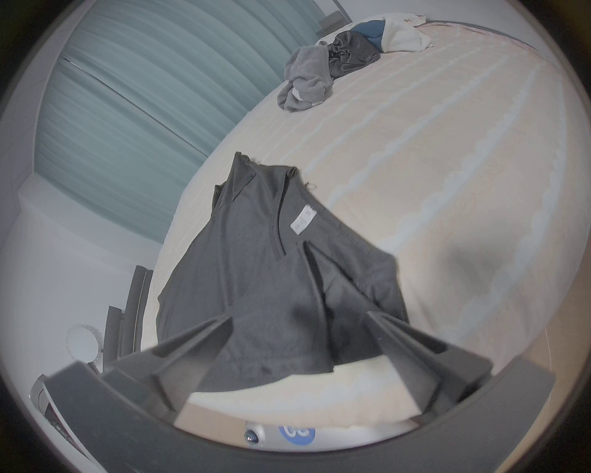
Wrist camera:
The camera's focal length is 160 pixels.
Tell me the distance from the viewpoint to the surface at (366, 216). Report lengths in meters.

0.136 meters.

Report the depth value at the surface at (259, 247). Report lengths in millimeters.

209 millimeters.

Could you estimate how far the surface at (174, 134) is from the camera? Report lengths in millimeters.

1054 millimeters.

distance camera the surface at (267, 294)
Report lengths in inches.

6.5 inches.

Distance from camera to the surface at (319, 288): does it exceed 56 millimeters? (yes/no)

Yes.

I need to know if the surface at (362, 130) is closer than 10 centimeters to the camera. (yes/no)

No.

